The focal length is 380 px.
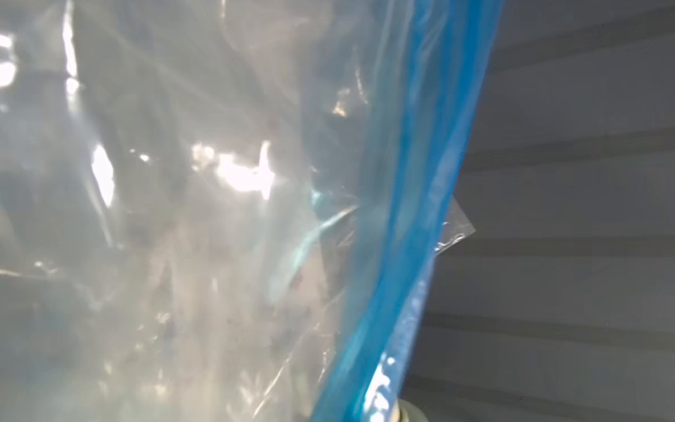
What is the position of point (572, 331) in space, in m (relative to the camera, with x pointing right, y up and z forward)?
(0.159, -0.077, 0.262)

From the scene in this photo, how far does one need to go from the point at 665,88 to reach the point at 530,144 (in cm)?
6.9

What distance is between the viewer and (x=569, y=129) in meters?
0.250

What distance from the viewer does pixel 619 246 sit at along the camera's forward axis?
244 millimetres

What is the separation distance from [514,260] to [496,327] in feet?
0.165

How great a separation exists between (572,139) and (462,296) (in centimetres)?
12.2

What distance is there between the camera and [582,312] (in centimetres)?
25.8

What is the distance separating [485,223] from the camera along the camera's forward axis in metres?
0.279

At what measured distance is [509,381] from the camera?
28.5 cm

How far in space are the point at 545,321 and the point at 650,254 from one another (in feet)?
0.234

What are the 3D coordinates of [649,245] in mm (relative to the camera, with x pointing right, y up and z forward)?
(187, -21, 238)

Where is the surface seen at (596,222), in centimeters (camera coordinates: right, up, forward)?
(16.2, -0.8, 24.9)

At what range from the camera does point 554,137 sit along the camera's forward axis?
10.00 inches

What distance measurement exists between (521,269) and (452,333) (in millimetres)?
71

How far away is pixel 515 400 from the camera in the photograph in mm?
285

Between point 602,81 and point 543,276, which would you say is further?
point 543,276

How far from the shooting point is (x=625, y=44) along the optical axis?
234 mm

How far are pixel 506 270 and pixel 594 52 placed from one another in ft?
0.439

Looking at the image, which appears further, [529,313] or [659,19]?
[529,313]

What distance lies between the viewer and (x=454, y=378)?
1.002ft
